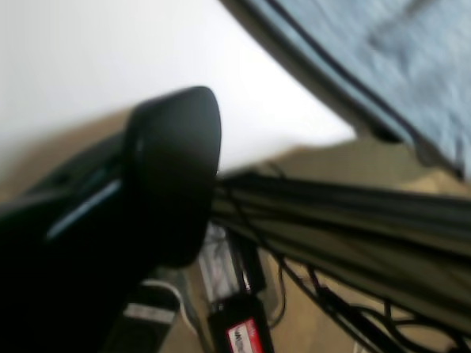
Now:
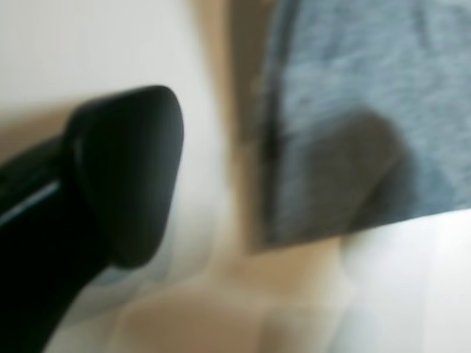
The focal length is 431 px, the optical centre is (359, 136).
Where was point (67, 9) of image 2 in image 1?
out of view
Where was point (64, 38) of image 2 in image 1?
out of view
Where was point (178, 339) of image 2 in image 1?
out of view
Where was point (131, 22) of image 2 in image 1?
out of view
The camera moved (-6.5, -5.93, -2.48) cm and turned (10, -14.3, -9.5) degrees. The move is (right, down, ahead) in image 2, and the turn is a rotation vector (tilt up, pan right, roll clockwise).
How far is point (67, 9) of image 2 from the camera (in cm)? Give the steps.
In image 1: out of view, so can't triangulate
Estimated depth ≈ 10.8 cm
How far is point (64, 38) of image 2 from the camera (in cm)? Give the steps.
In image 1: out of view, so can't triangulate
Estimated depth ≈ 10.7 cm
